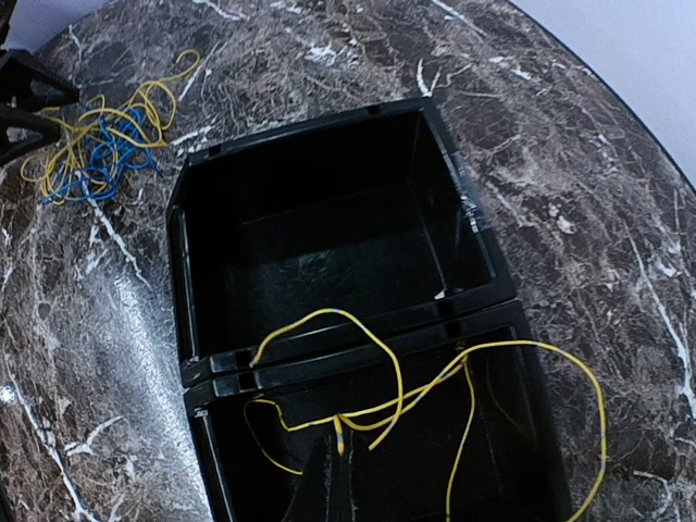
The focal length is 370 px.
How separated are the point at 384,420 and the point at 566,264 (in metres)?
0.165

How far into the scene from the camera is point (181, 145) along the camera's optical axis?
292 millimetres

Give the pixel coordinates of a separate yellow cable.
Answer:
(381, 408)

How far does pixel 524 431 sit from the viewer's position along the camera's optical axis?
0.143 metres

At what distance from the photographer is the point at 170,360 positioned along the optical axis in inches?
9.14

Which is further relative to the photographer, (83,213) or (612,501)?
(83,213)

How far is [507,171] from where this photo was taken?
10.20 inches

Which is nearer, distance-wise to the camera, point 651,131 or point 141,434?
point 141,434

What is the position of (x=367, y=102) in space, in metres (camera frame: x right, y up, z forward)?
(0.024, 0.132, 0.289)

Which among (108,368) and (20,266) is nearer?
(108,368)

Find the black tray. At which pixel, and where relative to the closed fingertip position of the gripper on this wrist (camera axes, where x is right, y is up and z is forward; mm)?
[326,352], offset (-5, 14, 57)

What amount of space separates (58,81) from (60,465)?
32.6 cm

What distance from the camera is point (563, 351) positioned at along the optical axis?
211 millimetres

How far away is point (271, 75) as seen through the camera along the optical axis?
310 millimetres

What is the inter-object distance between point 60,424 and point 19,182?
273mm

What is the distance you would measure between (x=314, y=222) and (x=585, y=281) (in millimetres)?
199

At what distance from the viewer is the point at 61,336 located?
243mm

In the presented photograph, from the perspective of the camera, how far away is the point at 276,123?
290 mm

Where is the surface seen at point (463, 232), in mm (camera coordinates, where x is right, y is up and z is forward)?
(61, 14, 175)
